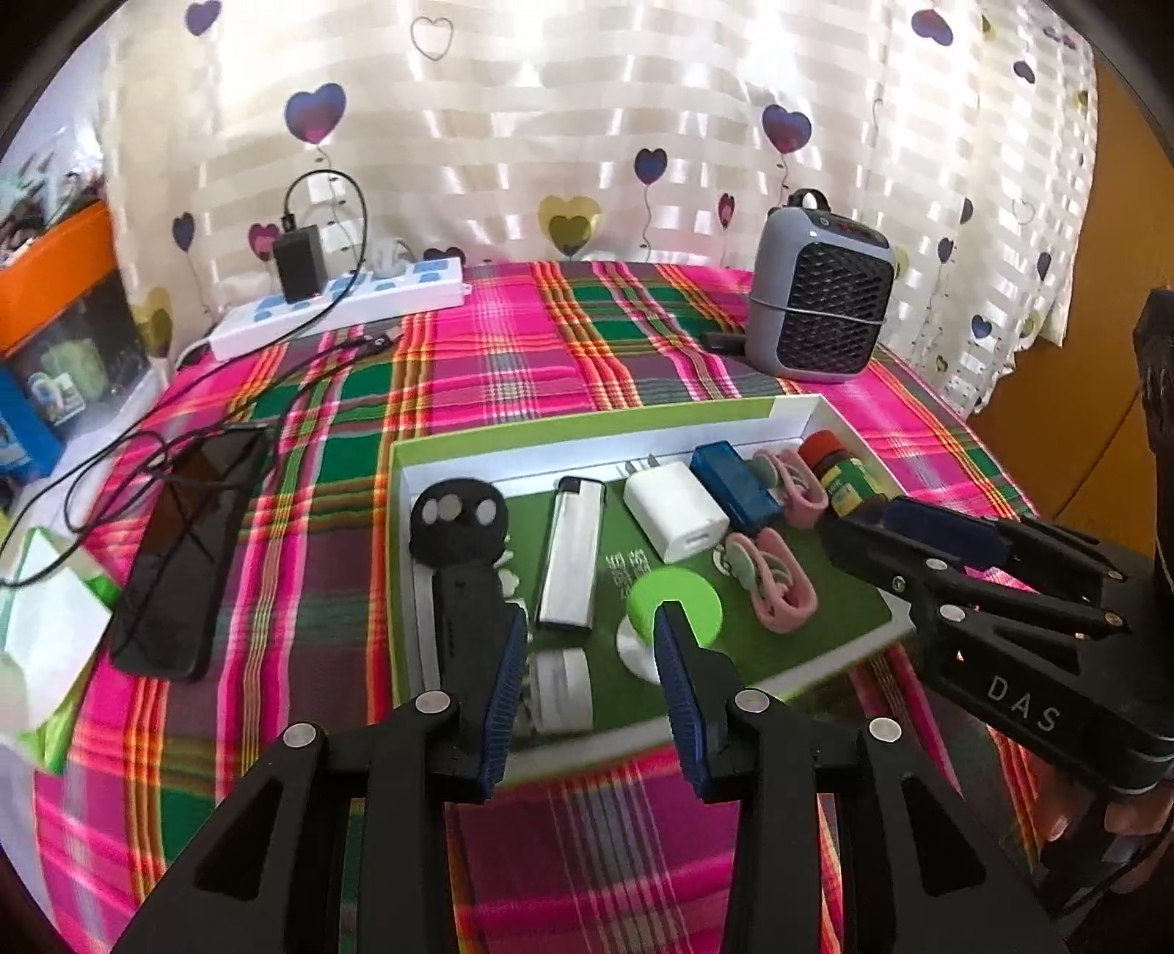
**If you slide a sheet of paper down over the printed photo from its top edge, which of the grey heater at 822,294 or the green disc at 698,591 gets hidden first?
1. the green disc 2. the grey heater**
2. the grey heater

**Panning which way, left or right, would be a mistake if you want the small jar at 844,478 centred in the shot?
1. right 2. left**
2. left

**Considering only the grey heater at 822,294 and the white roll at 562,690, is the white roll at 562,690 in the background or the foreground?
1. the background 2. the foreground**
2. the foreground

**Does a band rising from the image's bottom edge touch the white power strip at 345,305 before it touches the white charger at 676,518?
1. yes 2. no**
2. no

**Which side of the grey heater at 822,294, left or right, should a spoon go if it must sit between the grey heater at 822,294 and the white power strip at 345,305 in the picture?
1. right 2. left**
2. left

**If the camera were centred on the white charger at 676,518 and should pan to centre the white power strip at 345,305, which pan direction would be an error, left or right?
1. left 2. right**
2. right

